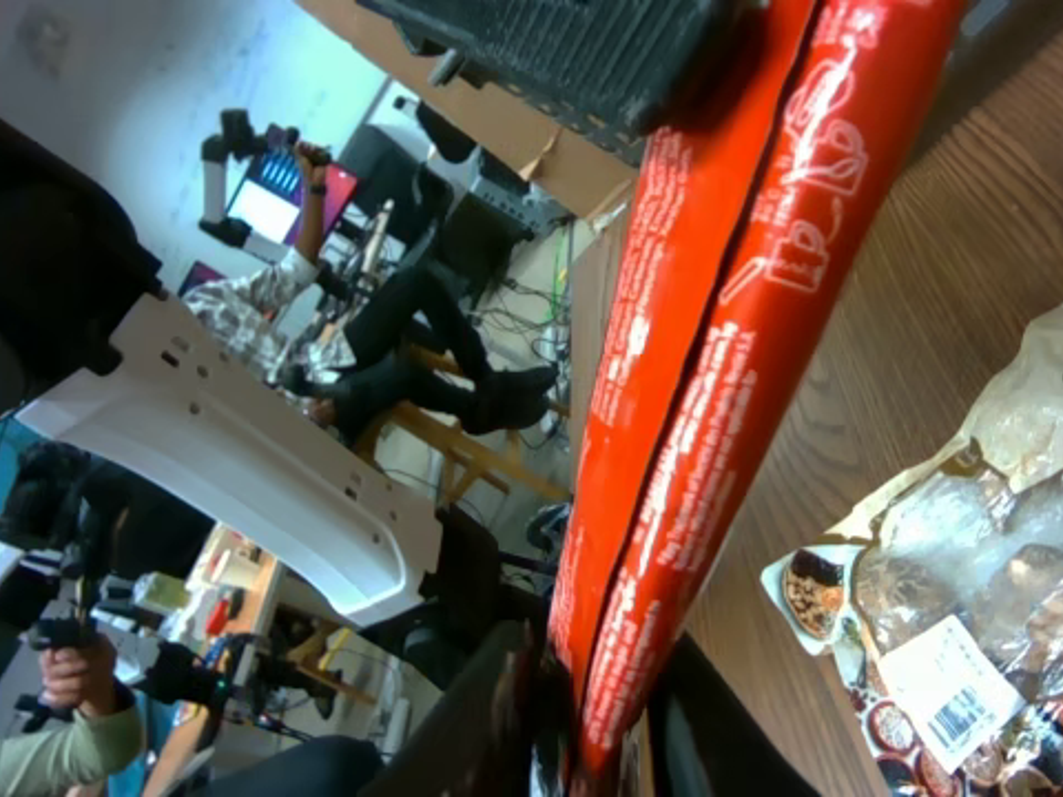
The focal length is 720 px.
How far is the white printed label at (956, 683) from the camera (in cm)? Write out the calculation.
True span: about 3.7 cm
Opposite edges: (910, 720), (987, 659)
Span in pixels = sqrt((987 - 910)^2 + (720 - 659)^2) = 98 px
Distance from the camera = focal length * true span / span in pixels = 720 * 3.7 / 98 = 27.2 cm
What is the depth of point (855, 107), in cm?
5.3
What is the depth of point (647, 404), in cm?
6.9
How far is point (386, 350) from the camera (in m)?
2.128
